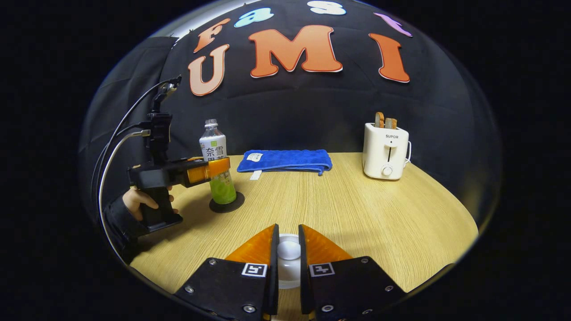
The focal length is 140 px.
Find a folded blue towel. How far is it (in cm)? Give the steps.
Location: (285, 160)
Edge pixels: (240, 162), (331, 162)
Size in the image = 331 − 240 = 91 px
Physical size ≈ 34.9 cm
Depth = focal length × physical size ÷ size in the image = 140 × 34.9 ÷ 91 = 53.7 cm
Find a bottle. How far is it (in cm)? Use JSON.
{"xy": [214, 146], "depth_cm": 24.2}
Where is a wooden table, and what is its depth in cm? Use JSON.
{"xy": [357, 209], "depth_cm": 26.2}
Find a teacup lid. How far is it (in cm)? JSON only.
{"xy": [289, 250], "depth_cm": 10.5}
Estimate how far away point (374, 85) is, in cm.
41.5
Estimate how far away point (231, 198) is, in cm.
31.0
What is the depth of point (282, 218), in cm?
26.3
